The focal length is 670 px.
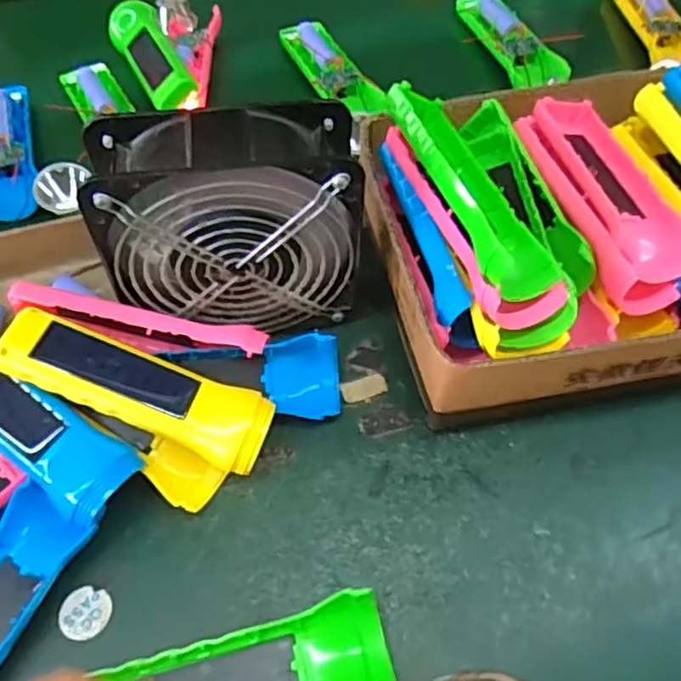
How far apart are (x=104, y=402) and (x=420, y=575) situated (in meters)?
0.20

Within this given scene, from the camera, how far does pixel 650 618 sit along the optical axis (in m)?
0.36

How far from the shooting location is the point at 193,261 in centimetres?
38.3

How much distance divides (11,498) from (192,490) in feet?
0.32

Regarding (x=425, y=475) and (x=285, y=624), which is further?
(x=425, y=475)

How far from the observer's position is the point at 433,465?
0.41 meters

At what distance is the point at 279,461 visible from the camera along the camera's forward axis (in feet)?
1.35

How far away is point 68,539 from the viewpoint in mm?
360

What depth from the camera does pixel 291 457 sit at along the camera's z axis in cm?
41.3

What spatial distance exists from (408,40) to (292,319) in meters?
0.39

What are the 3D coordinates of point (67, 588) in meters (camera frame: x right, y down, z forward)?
(-0.151, 0.137, 0.368)

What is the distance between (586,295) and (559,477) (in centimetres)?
11.1

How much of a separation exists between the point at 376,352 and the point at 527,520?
14.4cm

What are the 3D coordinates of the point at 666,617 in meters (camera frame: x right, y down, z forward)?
(0.176, 0.150, 0.360)

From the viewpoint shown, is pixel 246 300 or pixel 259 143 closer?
pixel 259 143

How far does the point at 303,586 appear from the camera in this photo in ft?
1.21

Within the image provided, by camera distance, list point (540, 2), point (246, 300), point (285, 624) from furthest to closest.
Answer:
point (540, 2) → point (246, 300) → point (285, 624)

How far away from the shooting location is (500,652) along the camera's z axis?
0.35 metres

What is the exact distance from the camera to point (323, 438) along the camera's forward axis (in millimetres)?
419

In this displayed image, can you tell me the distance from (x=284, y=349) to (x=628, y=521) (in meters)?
0.23

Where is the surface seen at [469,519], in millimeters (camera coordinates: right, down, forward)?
(76, 105, 390)

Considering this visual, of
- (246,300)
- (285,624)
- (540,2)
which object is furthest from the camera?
(540,2)

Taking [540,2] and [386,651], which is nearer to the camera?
[386,651]
